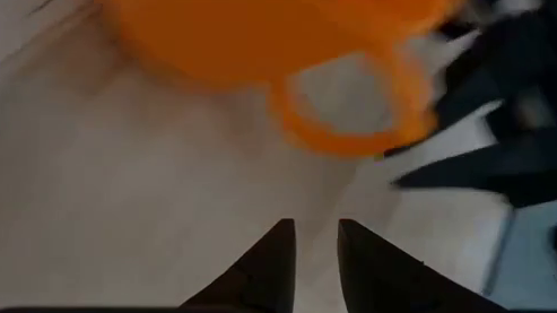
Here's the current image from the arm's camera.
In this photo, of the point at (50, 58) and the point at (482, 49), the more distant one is the point at (482, 49).
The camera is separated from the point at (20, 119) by 0.118 m.
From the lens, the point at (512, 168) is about 0.155 m away.
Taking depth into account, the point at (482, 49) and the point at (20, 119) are 0.186 m apart.
